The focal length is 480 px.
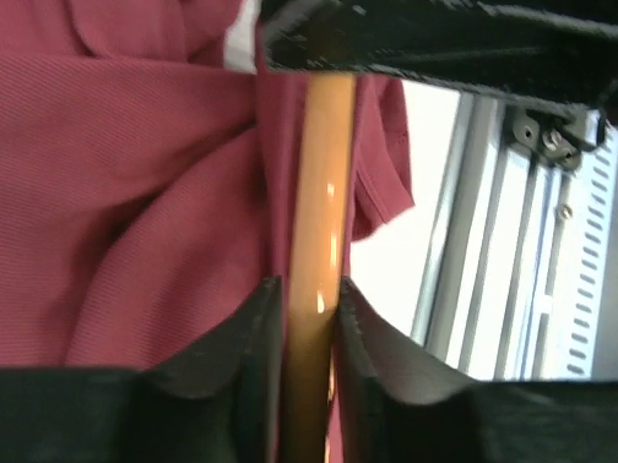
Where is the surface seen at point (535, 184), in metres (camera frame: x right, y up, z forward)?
(0.162, 0.034, 0.344)

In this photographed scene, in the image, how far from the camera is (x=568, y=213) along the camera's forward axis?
0.351 meters

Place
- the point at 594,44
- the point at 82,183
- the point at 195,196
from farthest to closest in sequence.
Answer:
the point at 195,196
the point at 82,183
the point at 594,44

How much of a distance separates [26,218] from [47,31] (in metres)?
0.074

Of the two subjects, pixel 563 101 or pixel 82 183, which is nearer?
pixel 563 101

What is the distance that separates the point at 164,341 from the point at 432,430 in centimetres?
17.6

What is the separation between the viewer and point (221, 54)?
0.822 ft

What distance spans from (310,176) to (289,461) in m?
0.066

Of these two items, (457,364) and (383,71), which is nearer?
(383,71)

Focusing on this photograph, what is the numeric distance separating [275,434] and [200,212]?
120 millimetres

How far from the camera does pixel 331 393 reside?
113 millimetres

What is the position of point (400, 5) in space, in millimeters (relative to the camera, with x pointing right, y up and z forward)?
(19, 48, 102)

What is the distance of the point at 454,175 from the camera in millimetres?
318

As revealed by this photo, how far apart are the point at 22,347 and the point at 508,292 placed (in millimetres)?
283

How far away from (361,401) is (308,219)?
0.054 metres

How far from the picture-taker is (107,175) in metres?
0.195

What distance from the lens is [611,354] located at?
0.356 metres

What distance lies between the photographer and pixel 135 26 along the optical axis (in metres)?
0.192

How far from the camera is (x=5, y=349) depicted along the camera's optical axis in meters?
0.178

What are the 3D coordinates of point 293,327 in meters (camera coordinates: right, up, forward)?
(-0.004, -0.023, 0.113)

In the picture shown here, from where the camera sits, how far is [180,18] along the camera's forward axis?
21.3 cm

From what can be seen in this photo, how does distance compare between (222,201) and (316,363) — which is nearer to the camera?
(316,363)

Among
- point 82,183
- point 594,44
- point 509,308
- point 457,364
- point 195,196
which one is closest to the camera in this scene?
point 594,44
